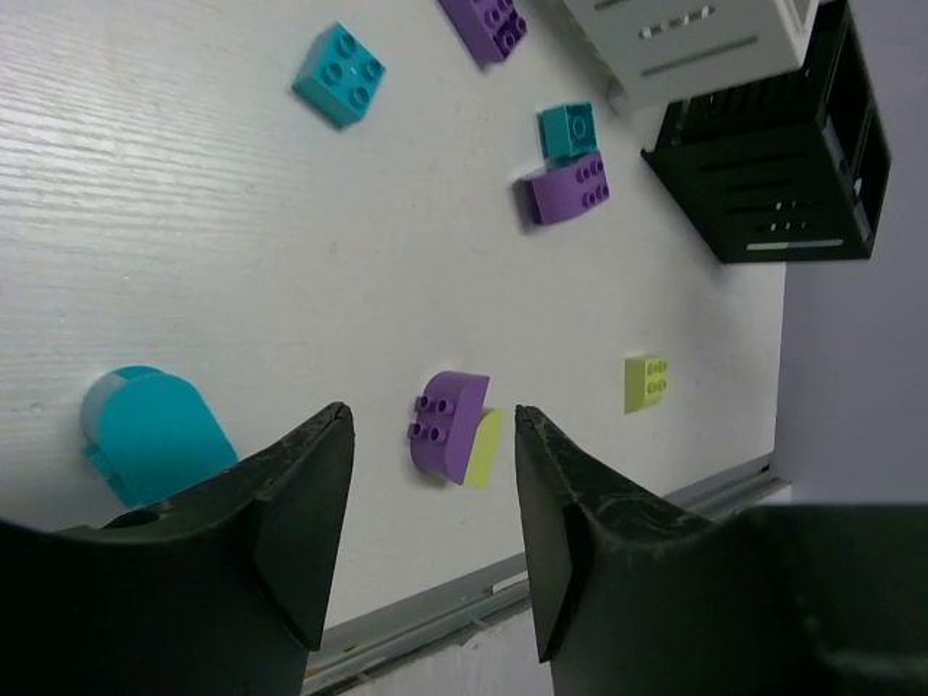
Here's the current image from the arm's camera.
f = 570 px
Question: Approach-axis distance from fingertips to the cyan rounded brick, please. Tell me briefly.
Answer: 2.8 centimetres more.

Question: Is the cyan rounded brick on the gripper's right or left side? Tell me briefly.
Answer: Left, I think.

